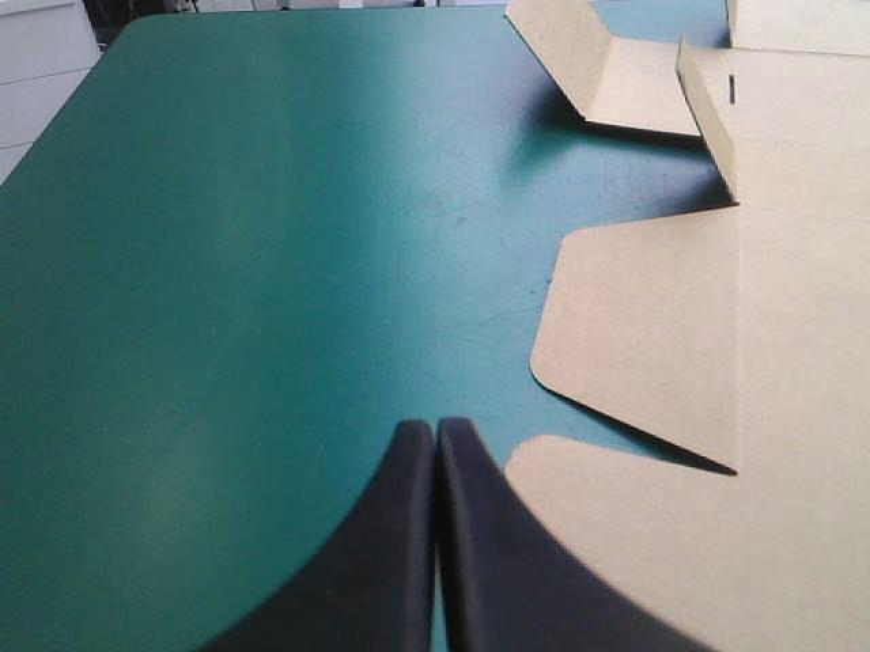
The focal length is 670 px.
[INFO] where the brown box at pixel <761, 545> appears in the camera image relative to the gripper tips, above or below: Below
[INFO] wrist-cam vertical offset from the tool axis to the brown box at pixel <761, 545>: Down 118 mm
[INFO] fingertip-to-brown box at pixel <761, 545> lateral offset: Right 131 mm
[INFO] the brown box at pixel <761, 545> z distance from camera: 270 mm
